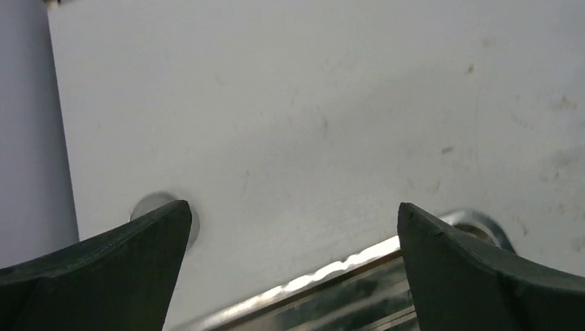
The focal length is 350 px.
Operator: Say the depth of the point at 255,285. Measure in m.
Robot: 0.338 metres
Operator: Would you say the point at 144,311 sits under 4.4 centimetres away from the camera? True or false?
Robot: false
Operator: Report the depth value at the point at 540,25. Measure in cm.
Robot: 35.6 centimetres
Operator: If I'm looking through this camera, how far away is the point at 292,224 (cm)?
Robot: 34.6 centimetres
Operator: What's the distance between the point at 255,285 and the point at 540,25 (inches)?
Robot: 15.5 inches
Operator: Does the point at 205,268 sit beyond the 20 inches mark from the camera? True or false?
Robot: false
